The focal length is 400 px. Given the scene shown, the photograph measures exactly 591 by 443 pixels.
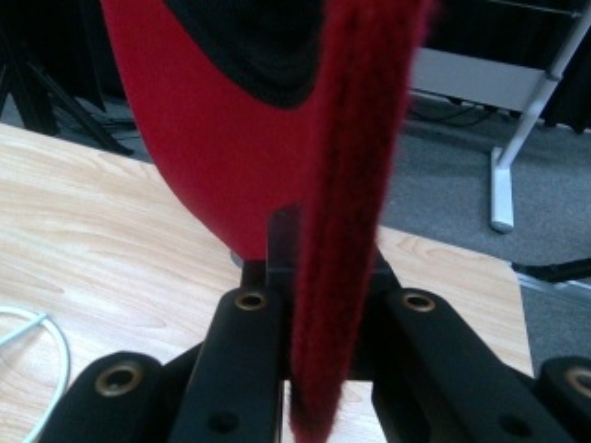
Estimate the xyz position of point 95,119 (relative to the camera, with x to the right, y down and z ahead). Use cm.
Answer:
(-73.7, -37.7, 142.7)

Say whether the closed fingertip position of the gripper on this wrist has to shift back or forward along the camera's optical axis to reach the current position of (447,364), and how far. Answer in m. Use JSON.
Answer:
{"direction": "back", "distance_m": 0.052}

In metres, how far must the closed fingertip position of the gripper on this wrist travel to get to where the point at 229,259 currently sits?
0.281

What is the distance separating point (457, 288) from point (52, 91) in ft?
4.854

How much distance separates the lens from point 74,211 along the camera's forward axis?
0.406 m

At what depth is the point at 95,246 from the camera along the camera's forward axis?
376mm

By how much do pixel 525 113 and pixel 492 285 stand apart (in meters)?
1.262

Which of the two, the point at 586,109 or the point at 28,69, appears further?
the point at 586,109

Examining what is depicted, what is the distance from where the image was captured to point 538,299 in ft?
3.807

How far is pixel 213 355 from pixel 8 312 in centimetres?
33.9

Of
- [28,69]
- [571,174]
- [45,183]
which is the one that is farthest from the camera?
[571,174]

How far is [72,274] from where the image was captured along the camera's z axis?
1.151 feet

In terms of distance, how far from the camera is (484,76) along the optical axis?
4.649 feet

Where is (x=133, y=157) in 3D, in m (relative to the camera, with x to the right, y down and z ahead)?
(-0.606, -0.239, 1.466)

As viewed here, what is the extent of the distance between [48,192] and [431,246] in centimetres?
41.4

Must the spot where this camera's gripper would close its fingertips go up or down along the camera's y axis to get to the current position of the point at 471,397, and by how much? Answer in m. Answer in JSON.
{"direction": "down", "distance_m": 0.017}

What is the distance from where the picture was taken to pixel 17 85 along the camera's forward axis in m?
1.292

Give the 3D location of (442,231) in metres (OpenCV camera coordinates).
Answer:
(0.468, 0.033, 1.317)

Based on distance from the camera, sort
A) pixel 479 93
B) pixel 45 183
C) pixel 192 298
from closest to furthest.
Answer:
pixel 192 298
pixel 45 183
pixel 479 93

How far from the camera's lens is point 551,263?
4.149ft

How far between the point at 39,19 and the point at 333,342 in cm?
166.9

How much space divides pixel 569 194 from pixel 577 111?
0.506 metres

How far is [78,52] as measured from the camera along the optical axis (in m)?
1.381

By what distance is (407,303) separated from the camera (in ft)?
0.251

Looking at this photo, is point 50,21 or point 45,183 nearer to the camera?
point 45,183

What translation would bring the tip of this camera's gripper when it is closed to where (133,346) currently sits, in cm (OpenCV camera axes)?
(-12.9, 9.2, 19.6)

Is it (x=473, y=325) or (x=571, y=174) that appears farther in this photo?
(x=571, y=174)
